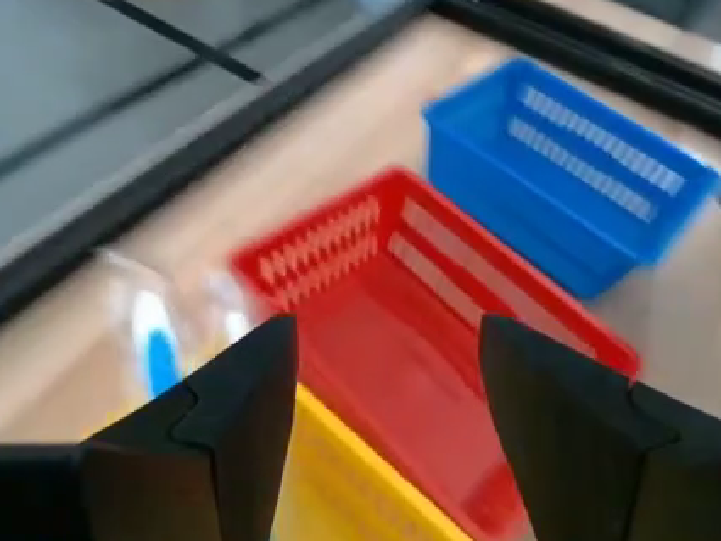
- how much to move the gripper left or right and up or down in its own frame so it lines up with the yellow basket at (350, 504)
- 0.3 inches to the left, 4.3 inches down.
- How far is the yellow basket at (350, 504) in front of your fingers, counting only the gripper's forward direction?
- Around 2.7 inches.
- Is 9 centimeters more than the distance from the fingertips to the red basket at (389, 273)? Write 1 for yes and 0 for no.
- 0
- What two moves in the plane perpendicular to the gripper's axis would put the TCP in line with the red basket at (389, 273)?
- 0.6 inches to the right, 2.6 inches down.
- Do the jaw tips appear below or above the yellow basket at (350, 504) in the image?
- Above.
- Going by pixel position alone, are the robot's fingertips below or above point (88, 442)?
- Above.
